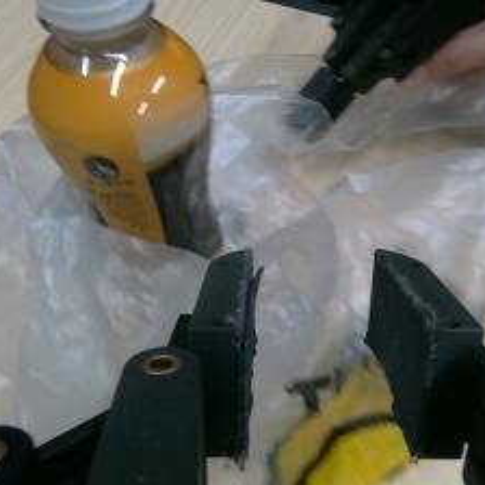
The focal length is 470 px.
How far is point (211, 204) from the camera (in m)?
0.205
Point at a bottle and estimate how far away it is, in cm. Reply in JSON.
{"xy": [118, 89], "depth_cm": 13.5}
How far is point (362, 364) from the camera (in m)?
0.215
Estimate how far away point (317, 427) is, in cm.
19.6
